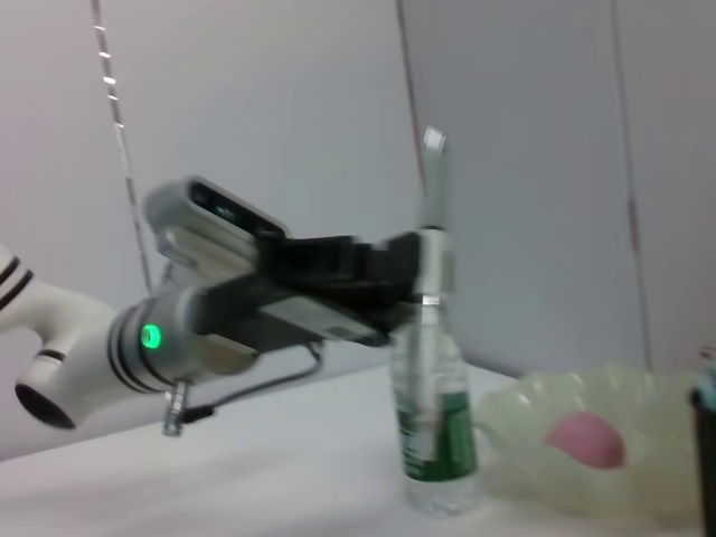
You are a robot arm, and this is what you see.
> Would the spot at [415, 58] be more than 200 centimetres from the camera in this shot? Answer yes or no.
no
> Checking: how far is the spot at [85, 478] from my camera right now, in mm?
689
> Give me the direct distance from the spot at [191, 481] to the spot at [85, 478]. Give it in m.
0.13
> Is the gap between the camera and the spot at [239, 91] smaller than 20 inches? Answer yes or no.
no
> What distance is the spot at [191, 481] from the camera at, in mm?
646
